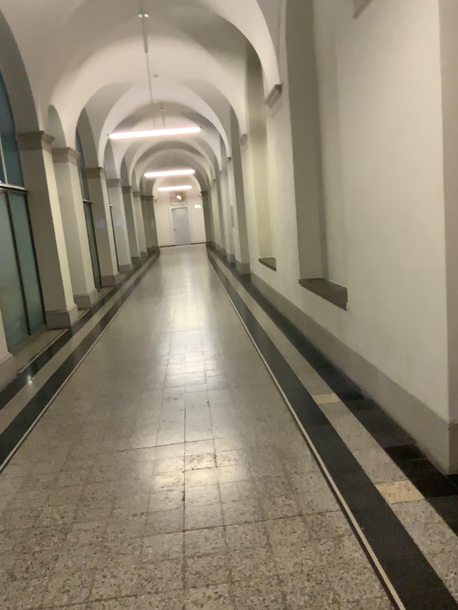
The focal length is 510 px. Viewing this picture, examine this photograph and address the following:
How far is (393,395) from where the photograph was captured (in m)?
3.57

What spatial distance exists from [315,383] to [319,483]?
1.67m

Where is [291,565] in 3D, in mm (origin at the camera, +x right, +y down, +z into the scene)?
(275, 1163, 2205)

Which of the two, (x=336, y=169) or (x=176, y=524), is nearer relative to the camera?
(x=176, y=524)

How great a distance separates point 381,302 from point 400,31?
1.69 m

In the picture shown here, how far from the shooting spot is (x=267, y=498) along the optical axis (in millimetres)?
2723

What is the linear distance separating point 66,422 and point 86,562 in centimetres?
185

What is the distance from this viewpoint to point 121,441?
3615 millimetres

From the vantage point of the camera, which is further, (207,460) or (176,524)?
(207,460)

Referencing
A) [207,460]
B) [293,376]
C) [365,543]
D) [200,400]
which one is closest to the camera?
[365,543]

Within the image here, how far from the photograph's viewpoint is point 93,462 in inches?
131

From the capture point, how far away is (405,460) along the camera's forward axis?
2.98 m

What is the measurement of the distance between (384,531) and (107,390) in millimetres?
2991

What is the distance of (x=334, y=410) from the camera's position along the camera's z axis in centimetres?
379

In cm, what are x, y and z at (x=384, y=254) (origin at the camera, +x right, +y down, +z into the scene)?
(106, -29, 342)

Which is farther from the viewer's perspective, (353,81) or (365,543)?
(353,81)

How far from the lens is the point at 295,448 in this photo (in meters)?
3.27

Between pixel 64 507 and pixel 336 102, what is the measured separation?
355cm

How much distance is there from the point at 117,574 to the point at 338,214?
321 centimetres

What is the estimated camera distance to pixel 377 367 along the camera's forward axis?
12.5ft

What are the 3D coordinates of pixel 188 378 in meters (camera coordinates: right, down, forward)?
(-0.38, 0.77, 4.82)

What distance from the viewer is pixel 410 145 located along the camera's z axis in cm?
284

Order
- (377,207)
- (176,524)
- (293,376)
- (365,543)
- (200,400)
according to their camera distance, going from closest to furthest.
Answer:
1. (365,543)
2. (176,524)
3. (377,207)
4. (200,400)
5. (293,376)
